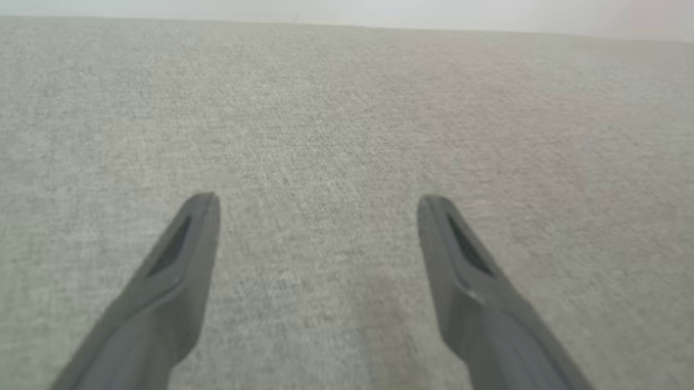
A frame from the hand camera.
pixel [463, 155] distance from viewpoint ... 181 mm.
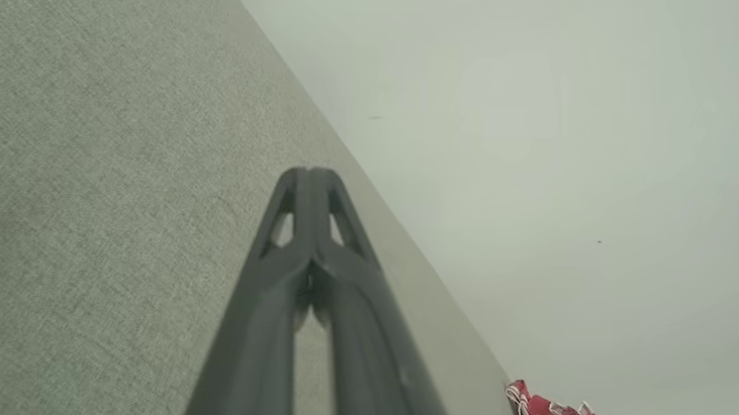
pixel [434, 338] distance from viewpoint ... 485 mm.
